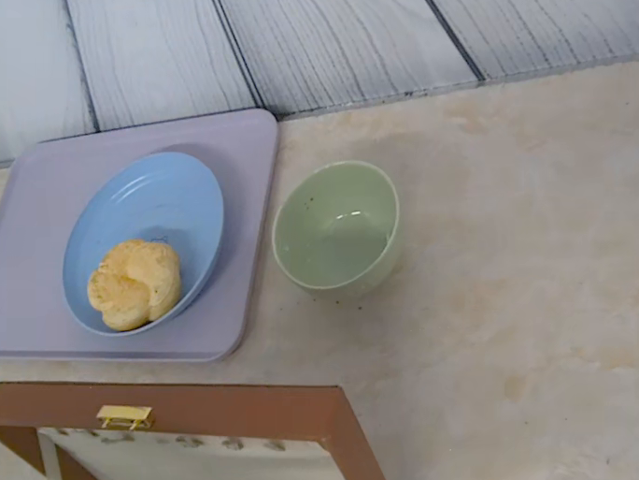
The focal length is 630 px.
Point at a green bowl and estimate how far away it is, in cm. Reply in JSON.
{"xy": [338, 241], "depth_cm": 57.8}
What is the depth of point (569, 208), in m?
0.52
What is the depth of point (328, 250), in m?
0.58
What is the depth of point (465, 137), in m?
0.58
